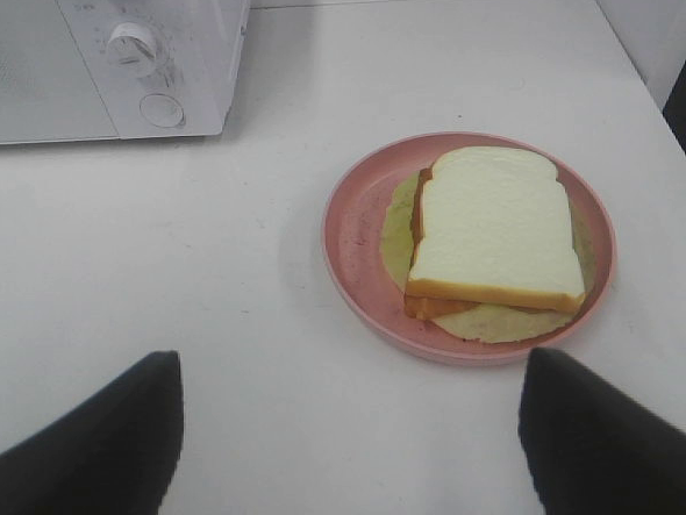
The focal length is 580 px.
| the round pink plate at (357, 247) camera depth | 0.443 meters. |
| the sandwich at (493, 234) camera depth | 0.387 meters. |
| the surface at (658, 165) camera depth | 0.489 meters. |
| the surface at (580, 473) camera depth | 0.096 meters. |
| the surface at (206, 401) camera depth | 0.382 meters. |
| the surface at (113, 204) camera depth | 0.496 meters. |
